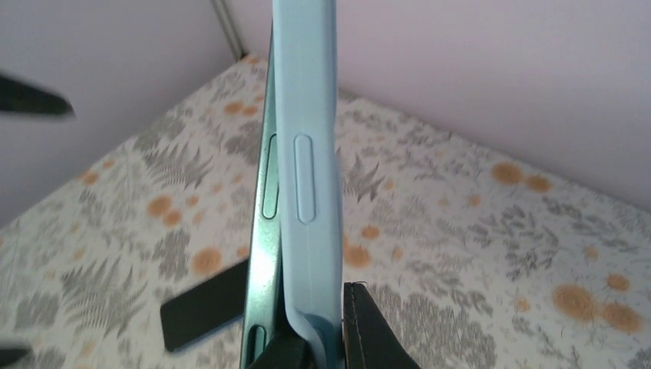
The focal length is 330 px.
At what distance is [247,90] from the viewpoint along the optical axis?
0.679 m

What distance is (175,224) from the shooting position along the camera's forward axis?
19.60 inches

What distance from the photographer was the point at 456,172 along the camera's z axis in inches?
18.65

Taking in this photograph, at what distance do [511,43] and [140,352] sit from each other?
0.567 meters

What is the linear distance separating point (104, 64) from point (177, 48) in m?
0.147

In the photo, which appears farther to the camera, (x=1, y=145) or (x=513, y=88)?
(x=1, y=145)

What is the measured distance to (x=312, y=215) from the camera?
0.213ft

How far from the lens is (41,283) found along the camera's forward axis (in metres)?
0.471

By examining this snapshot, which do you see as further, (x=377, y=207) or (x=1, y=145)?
(x=1, y=145)

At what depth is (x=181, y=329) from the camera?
0.393m

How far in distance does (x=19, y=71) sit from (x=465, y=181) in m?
0.714

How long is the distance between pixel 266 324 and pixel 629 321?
42.7 cm

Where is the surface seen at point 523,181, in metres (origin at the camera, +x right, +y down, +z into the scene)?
(0.268, -0.008, 0.447)

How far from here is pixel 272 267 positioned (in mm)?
70

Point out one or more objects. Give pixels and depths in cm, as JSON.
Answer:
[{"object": "phone case", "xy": [311, 154], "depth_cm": 6.4}]

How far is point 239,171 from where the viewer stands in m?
0.543

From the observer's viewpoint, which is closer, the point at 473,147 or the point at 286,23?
the point at 286,23

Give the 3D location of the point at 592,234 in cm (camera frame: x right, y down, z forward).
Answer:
(31.7, 5.6, 38.9)
